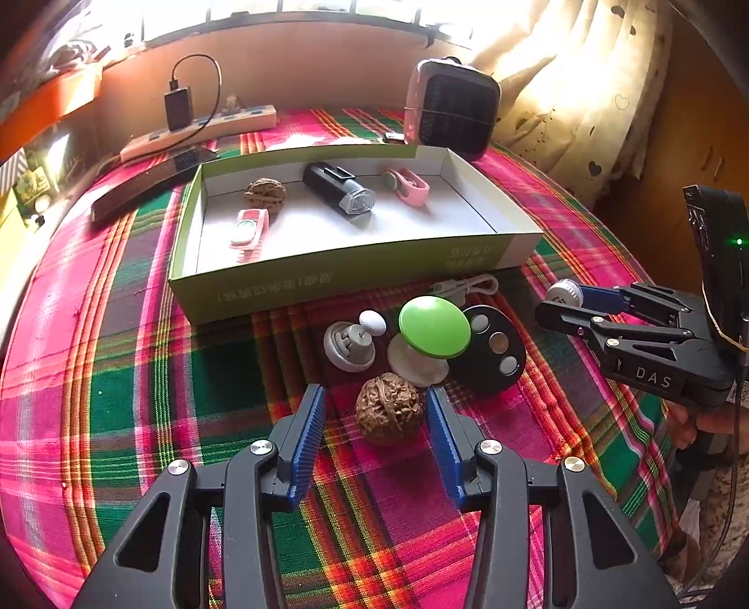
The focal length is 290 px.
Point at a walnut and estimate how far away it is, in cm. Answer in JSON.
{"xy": [388, 404], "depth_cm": 10.5}
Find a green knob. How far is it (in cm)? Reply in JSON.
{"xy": [433, 324], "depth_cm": 12.4}
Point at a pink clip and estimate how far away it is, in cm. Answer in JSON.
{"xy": [409, 187], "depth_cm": 22.0}
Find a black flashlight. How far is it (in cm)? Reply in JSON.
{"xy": [334, 184], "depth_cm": 20.3}
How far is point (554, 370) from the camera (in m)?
0.154
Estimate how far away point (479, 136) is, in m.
0.294
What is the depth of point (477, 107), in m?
0.264
